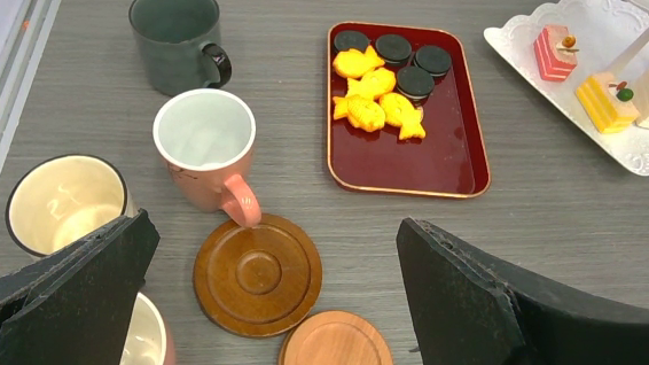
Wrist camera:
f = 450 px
- Between the pink mug at (x=205, y=125) and the dark red tray at (x=439, y=165), which is tinier in actual size?
- the pink mug
- Horizontally speaking, does the cream mug at (x=68, y=195) need to move left or right to be in the middle of the image?
- right
- With respect to the image's vertical axis, is the green mug at (x=174, y=17) displaced down or up from the dark red tray at (x=439, y=165)?
- up
- right or left: where does the pink mug at (x=205, y=125) have to go to get to the cream mug at (x=68, y=195)?
- left
